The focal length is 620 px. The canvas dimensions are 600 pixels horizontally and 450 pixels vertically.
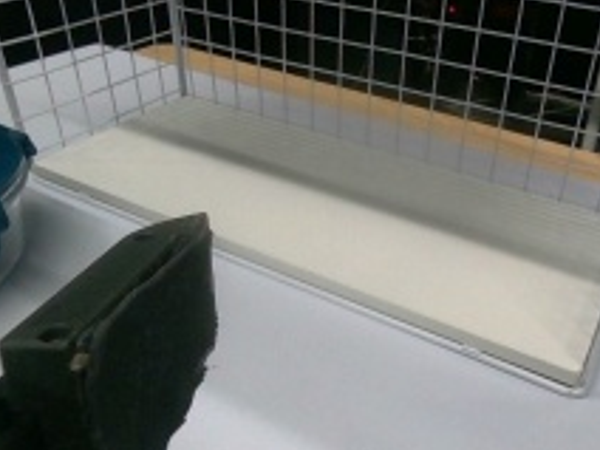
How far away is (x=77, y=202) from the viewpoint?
1.475 ft

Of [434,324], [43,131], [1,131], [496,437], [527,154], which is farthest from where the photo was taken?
[43,131]

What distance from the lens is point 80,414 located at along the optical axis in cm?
6.9

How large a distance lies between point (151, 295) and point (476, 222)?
33.7 centimetres

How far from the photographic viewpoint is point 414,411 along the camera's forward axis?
28.3cm

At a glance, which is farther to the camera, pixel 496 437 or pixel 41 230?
pixel 41 230

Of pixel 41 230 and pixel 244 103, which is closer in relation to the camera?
pixel 41 230

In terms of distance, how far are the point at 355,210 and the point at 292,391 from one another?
146mm

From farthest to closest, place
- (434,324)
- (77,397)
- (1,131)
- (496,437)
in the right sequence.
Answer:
(1,131)
(434,324)
(496,437)
(77,397)

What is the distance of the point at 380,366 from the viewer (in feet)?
1.010

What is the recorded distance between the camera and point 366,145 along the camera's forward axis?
491 mm

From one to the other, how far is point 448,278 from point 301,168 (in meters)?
0.156

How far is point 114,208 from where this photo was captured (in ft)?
1.427

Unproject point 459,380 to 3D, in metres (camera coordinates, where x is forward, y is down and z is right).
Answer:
(0.298, 0.077, 0.080)

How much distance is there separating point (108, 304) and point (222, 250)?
32.1 centimetres

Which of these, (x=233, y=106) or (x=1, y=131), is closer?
(x=1, y=131)

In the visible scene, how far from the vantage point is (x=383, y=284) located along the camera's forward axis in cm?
34.3

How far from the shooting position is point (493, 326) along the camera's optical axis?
30.9 centimetres

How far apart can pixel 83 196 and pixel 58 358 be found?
40.1 cm

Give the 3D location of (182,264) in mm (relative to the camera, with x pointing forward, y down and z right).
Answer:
(88, 5, -16)

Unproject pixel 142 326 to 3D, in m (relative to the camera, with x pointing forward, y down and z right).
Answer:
(0.079, 0.012, -0.019)

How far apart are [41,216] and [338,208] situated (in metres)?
0.195

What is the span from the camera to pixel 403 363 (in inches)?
12.18
